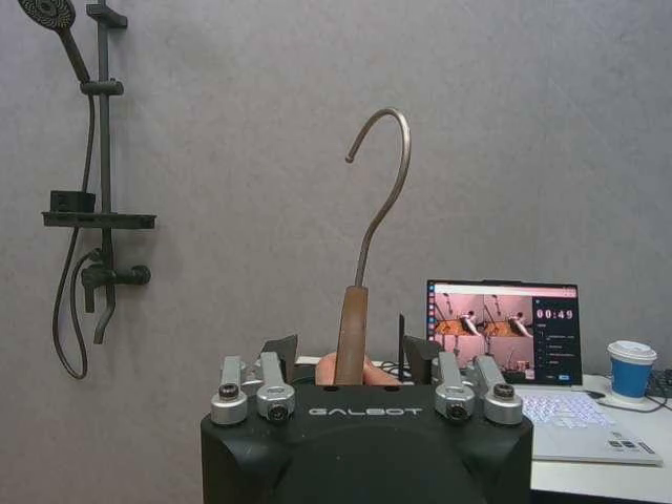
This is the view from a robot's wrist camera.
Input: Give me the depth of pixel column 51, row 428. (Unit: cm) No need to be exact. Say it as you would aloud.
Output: one hundred thirty-four centimetres
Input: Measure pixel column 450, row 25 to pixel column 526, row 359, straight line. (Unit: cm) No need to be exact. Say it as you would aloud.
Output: eighty-six centimetres
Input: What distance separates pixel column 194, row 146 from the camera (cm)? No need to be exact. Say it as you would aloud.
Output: one hundred nineteen centimetres
